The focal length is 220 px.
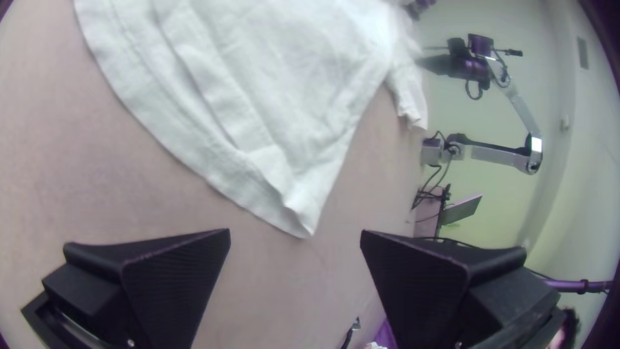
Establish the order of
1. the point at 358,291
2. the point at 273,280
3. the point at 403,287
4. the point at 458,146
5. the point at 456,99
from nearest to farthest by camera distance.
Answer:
the point at 403,287
the point at 273,280
the point at 358,291
the point at 458,146
the point at 456,99

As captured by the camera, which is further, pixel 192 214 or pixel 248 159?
pixel 248 159

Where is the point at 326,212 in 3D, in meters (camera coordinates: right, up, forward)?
(0.030, -0.032, 0.208)

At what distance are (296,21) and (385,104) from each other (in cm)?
21.7

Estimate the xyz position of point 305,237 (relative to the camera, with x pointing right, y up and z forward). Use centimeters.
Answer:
(0.9, -5.0, 18.7)

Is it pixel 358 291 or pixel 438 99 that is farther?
pixel 438 99

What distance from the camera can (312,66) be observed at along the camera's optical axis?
0.155m

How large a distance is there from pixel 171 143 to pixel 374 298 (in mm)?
472

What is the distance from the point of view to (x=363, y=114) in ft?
0.806

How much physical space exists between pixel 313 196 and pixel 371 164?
0.453ft

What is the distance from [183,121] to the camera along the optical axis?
0.326 ft

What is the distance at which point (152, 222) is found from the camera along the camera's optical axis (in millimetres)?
93

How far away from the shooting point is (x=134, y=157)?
0.083m

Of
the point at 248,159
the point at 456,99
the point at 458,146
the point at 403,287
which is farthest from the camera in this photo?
the point at 456,99

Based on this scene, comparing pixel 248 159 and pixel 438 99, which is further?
pixel 438 99

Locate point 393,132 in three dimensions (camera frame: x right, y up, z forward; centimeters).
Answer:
(16.6, 7.8, 34.1)

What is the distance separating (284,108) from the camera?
0.490ft

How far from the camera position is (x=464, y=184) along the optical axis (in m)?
1.516

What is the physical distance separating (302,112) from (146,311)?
0.155 metres

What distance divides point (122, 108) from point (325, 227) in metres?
0.190

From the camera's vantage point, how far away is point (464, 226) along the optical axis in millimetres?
1554

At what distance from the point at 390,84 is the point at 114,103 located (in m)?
0.355

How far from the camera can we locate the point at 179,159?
10.1 cm
